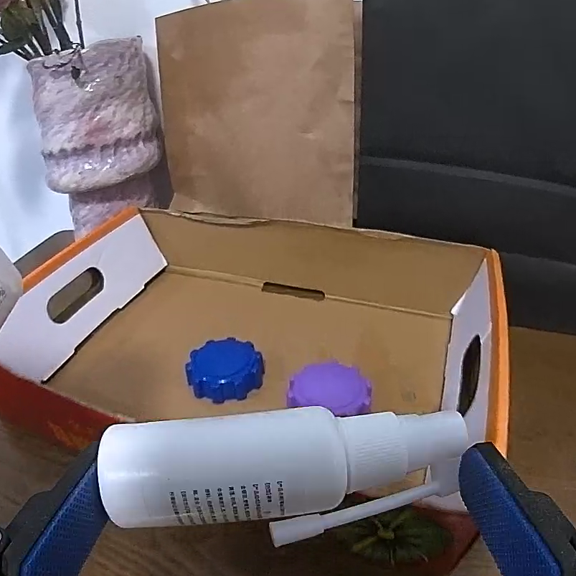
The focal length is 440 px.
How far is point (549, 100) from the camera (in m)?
0.24
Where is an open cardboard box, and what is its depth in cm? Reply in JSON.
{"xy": [485, 335], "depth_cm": 24.3}
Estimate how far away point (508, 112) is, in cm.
25.9
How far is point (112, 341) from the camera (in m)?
0.34
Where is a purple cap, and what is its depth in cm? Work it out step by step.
Location: (329, 387)
Edges: (289, 380), (372, 394)
Span in the image = sqrt((372 - 289)**2 + (394 - 380)**2) = 84 px
Actual span ~ 5.2 cm
Distance from the camera = focal length * actual span / span in the image = 440 * 5.2 / 84 = 27.2 cm
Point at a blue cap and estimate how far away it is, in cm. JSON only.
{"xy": [224, 370], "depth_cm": 28.3}
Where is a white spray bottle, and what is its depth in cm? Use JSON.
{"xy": [254, 464], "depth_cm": 9.6}
